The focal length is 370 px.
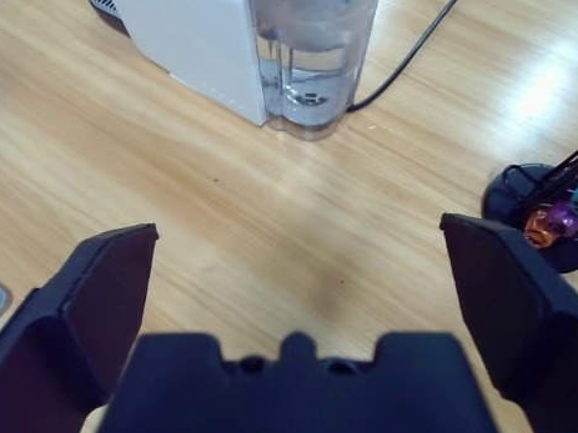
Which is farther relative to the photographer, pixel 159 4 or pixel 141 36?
pixel 141 36

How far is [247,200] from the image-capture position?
36.7 centimetres

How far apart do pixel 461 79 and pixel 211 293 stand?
351 millimetres

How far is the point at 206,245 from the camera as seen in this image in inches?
13.78

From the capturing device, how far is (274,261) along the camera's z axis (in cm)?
34.2

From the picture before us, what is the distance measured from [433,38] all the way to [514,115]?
0.129 metres

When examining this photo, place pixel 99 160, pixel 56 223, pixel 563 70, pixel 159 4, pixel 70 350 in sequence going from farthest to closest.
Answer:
pixel 563 70 → pixel 99 160 → pixel 56 223 → pixel 159 4 → pixel 70 350

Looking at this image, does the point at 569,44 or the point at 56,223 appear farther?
the point at 569,44

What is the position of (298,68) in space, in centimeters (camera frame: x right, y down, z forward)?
(0.8, -11.8, 30.5)

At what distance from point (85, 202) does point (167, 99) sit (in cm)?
14.0

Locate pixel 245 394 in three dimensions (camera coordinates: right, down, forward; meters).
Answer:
(-0.006, 0.024, 0.049)

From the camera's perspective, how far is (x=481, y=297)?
0.306 feet

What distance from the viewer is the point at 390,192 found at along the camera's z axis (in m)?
0.367

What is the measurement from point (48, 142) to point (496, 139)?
466mm

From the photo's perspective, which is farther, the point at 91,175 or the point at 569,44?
the point at 569,44

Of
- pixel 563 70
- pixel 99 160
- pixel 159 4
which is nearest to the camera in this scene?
pixel 159 4

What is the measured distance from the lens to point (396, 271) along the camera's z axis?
1.101 feet

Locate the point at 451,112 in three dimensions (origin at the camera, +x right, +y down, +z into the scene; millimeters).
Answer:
(173, -110, 400)

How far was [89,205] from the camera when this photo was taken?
1.209ft

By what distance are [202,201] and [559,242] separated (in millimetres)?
334

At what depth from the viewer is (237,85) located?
1.172ft

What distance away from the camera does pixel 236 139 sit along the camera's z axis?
15.54 inches

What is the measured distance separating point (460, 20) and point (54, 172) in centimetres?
48.0
